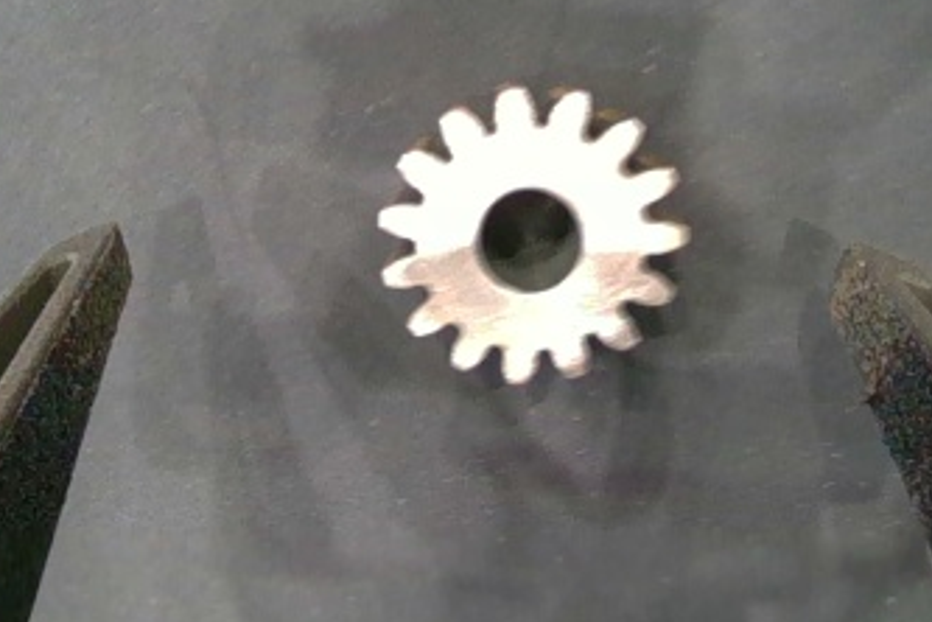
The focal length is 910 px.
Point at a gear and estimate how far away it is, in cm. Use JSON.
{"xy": [527, 175], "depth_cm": 12.5}
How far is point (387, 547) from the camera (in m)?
0.169
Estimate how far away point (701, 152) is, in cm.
14.6
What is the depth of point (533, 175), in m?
0.125
